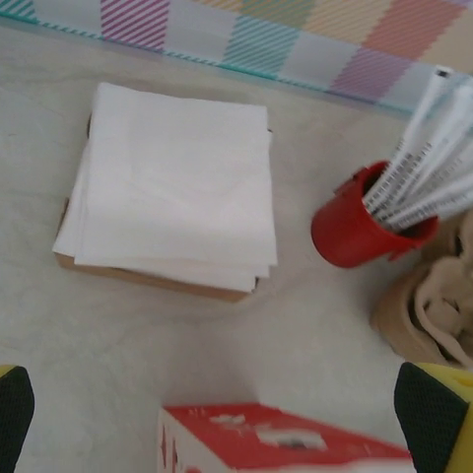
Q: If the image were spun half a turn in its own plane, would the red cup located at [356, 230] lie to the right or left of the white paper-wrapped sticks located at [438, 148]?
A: Right.
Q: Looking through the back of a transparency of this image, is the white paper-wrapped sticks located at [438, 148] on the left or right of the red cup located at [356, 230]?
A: Left.
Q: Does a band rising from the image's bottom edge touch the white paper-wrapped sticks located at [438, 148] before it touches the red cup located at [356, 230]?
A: No.
